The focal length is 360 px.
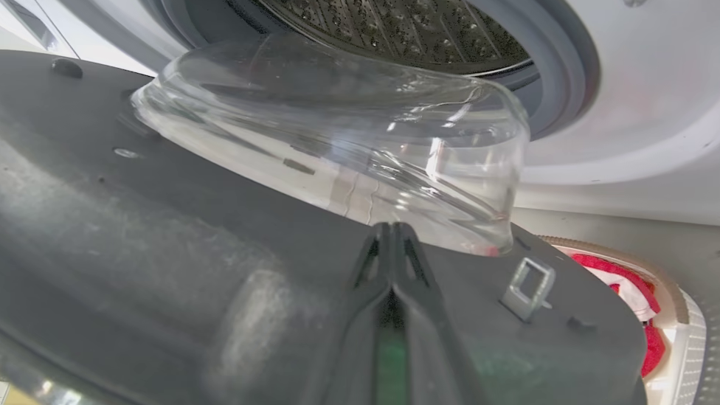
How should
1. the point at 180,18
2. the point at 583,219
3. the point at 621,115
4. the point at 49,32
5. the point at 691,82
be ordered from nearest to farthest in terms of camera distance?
the point at 691,82
the point at 621,115
the point at 180,18
the point at 49,32
the point at 583,219

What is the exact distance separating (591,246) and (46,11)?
0.589 meters

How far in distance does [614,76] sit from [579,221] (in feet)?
1.360

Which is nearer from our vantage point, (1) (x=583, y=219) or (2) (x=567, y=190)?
(2) (x=567, y=190)

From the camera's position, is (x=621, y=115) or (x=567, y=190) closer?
(x=621, y=115)

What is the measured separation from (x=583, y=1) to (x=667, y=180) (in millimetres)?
224

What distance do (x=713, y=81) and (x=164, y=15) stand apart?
1.150 feet

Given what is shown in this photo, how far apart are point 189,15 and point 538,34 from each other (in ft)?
0.802

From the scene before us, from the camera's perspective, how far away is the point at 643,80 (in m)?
0.191

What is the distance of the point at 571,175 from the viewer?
0.368 metres

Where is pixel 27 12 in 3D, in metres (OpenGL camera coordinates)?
(-0.283, 0.162, -0.319)

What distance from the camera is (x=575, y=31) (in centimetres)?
17.3

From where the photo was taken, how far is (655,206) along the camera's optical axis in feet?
1.255

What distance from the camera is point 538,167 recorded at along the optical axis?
38.4cm

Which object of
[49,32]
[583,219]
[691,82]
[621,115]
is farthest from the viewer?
[583,219]

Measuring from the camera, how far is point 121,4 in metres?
0.278

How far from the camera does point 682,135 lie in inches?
9.08

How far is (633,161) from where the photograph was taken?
0.962 feet

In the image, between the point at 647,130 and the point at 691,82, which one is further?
the point at 647,130

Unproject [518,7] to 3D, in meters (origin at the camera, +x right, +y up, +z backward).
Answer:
(0.075, 0.092, -0.168)

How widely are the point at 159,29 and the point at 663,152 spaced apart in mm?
411

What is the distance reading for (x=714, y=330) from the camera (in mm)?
406

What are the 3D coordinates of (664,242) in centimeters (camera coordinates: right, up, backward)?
(42.3, -5.5, -47.1)
